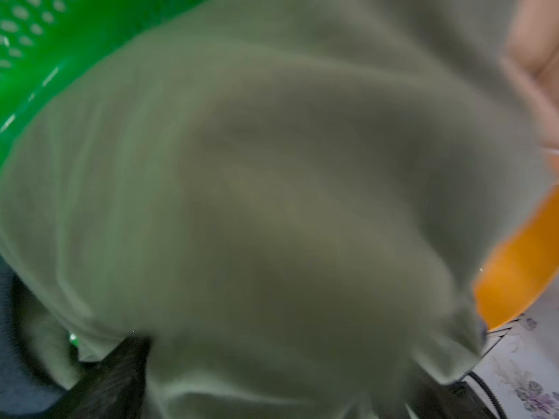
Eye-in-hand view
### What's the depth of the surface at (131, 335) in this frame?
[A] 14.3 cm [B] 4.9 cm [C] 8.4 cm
C

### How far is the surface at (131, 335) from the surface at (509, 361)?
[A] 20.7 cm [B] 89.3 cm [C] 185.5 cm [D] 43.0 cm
B

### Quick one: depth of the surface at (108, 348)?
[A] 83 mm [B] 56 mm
A

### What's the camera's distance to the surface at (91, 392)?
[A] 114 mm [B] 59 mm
B

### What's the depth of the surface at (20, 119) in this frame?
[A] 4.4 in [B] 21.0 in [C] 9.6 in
A

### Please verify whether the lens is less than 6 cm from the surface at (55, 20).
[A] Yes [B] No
B

